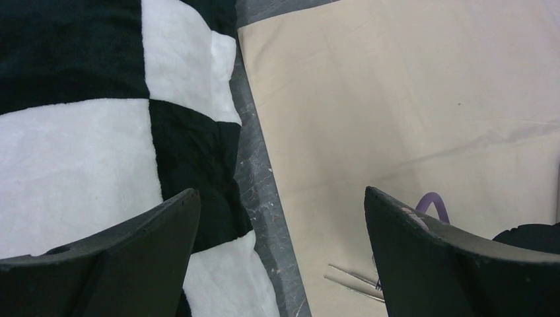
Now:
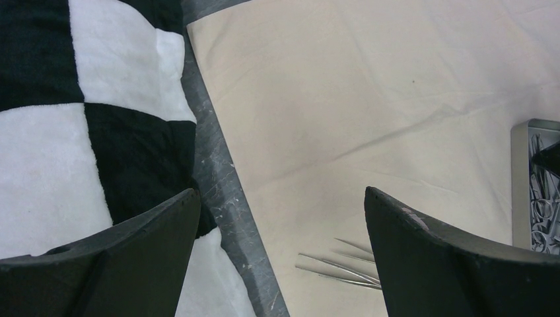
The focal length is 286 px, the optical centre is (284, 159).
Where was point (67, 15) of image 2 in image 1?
[139, 14]
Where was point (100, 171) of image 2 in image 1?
[159, 166]
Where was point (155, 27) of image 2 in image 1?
[211, 29]
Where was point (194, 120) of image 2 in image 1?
[239, 122]
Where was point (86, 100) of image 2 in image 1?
[151, 96]
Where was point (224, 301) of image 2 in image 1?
[256, 304]
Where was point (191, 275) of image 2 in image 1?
[230, 275]
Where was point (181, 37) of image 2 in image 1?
[233, 40]
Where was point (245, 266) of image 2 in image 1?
[274, 271]
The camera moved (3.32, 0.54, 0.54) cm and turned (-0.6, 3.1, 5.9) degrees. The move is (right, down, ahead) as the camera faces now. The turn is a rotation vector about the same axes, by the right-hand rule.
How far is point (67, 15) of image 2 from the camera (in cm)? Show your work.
Same point in image 1: (139, 14)
Lens distortion: small
Without the rotation = (139, 14) rotated by (0.6, -3.1, -5.9) degrees = (103, 23)
Disparity in x = 103 - 67 = 36 px
Pixels from centre = 103 - 284 = -181 px
Depth = (focal length * move right - pixels from centre * move ahead) / disparity = (286 * 3.32 - (-181) * 0.54) / 36 = (949.52 - (-97.74)) / 36 = 1047.26 / 36 = 29.1 cm
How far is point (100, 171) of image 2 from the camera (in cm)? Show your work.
Same point in image 1: (159, 166)
Lens distortion: small
Without the rotation = (159, 166) rotated by (0.6, -3.1, -5.9) degrees = (141, 177)
Disparity in x = 141 - 100 = 41 px
Pixels from centre = 141 - 284 = -143 px
Depth = (focal length * move right - pixels from centre * move ahead) / disparity = (286 * 3.32 - (-143) * 0.54) / 41 = (949.52 - (-77.22)) / 41 = 1026.74 / 41 = 25.0 cm
